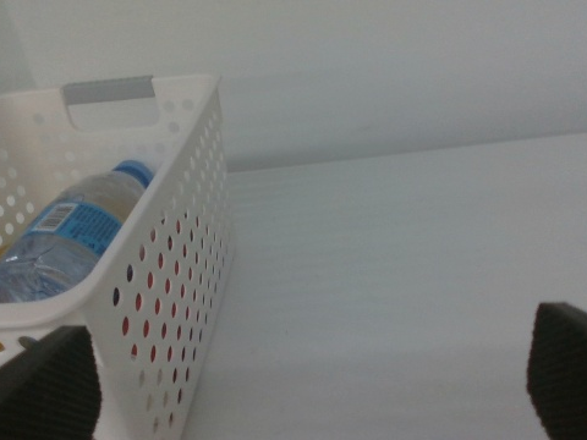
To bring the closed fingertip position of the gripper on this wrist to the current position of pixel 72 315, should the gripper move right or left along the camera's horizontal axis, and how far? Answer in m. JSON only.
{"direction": "left", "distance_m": 0.081}

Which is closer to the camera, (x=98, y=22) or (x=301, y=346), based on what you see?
(x=301, y=346)

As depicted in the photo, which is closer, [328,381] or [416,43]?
[328,381]

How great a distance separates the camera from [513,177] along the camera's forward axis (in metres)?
0.510

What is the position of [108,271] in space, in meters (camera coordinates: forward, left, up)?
(0.212, 0.071, -0.020)

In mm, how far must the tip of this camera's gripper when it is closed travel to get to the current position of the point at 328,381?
241

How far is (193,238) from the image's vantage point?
33.4cm

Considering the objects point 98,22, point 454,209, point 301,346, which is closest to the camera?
point 301,346

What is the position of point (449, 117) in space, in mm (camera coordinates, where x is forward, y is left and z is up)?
(618, -173, 114)

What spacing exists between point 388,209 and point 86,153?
262 millimetres

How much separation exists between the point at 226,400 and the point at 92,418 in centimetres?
23.8

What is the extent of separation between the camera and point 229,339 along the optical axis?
39.2cm

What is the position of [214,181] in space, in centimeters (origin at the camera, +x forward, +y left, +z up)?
(38.9, 5.5, 2.7)

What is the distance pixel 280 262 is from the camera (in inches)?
17.98

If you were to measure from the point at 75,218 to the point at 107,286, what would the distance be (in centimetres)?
12.8

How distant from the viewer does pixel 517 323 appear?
1.199 feet

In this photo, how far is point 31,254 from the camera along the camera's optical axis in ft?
0.999

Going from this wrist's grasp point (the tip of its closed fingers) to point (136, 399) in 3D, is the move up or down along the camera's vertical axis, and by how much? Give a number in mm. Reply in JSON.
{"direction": "down", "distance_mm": 49}

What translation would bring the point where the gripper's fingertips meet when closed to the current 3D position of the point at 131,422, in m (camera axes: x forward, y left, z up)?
(0.126, 0.075, -0.059)

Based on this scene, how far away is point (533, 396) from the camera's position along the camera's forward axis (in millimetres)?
119

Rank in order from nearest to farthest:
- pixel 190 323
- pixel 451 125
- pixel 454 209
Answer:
pixel 190 323 < pixel 454 209 < pixel 451 125

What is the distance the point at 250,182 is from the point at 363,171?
11.7 centimetres

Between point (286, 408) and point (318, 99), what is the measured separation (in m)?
0.369

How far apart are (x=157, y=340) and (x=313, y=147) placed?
404mm

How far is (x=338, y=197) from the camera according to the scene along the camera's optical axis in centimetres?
52.6

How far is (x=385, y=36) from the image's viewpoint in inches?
22.47

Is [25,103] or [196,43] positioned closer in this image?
[25,103]
